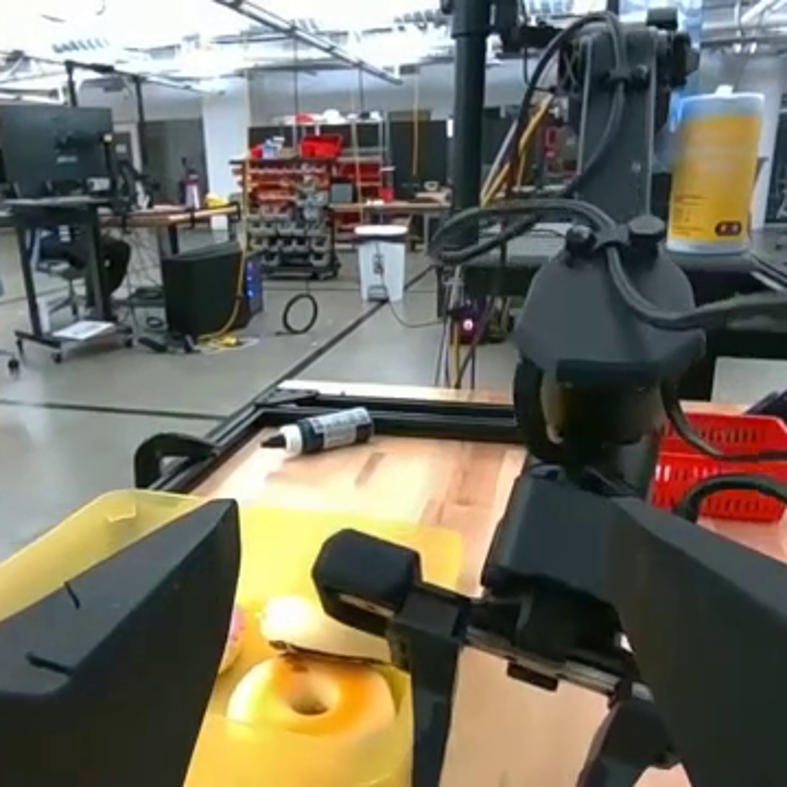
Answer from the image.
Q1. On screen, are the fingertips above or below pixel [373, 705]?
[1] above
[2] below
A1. 1

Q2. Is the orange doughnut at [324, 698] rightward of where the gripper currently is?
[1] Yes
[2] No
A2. 2

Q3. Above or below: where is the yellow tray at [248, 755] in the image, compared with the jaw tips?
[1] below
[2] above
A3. 1

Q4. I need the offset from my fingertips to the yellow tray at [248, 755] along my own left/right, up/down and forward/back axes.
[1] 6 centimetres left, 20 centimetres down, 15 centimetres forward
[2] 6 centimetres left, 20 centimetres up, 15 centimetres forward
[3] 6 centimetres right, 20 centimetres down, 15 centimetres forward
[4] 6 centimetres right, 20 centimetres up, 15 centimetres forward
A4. 1

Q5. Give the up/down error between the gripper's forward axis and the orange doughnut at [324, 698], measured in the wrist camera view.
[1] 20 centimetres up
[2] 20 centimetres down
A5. 2

